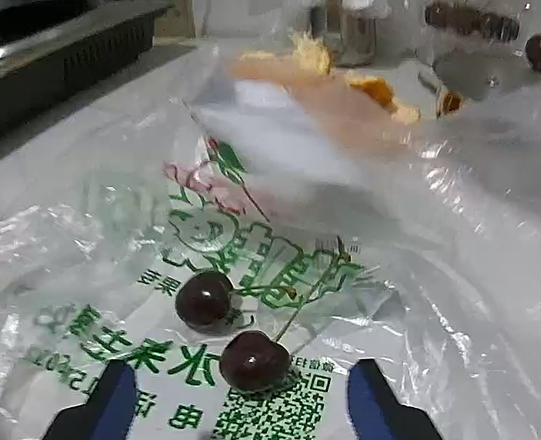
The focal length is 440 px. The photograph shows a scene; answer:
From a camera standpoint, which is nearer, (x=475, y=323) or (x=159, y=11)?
(x=475, y=323)

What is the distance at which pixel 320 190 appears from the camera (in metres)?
0.19

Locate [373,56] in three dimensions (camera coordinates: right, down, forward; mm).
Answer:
(127, -200, 503)

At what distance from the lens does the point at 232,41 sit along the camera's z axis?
61.0cm

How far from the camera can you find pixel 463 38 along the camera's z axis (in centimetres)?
39.4

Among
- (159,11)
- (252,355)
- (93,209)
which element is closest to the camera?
(252,355)

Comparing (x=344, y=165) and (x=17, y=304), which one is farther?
(x=17, y=304)

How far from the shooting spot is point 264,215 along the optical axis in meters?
0.21

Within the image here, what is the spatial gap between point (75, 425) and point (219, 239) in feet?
0.57

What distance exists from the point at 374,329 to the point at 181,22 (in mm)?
601

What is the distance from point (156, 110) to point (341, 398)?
15.6 cm

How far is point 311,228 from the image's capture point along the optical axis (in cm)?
20.7

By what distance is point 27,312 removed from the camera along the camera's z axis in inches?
8.11

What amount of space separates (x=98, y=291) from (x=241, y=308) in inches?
3.06

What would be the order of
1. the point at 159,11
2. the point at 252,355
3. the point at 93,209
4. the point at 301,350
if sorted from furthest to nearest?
the point at 159,11, the point at 93,209, the point at 301,350, the point at 252,355

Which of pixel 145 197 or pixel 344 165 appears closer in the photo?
pixel 344 165

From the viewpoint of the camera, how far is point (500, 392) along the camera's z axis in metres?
0.16

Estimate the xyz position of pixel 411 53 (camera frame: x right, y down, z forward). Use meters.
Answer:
(0.186, -0.220, 0.529)

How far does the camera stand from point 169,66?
1.716ft

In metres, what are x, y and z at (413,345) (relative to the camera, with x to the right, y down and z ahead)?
(0.061, 0.051, 0.172)

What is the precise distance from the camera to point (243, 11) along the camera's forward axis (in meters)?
0.60

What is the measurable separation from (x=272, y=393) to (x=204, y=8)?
608 millimetres

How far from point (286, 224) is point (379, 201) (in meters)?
0.05
